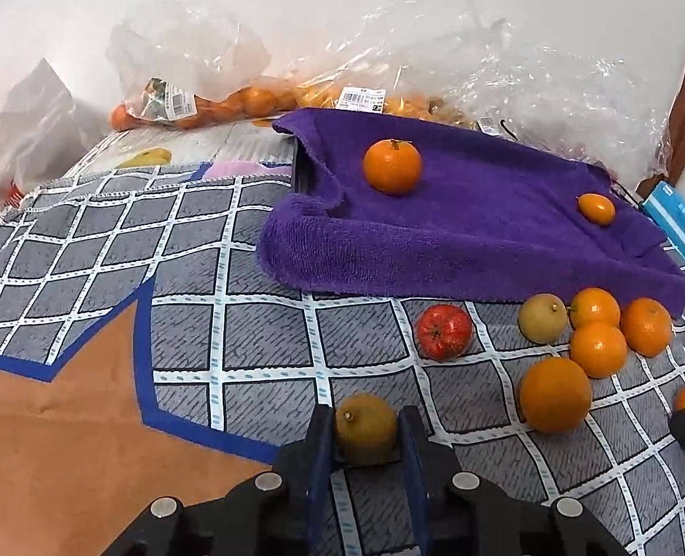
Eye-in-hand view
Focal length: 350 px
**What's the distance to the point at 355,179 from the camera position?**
0.251 meters

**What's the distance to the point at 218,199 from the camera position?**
0.220 meters

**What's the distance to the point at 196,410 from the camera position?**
0.114 meters

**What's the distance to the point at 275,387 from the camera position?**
0.125 meters

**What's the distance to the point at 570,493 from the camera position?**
0.095 meters

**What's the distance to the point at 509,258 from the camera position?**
0.159 meters

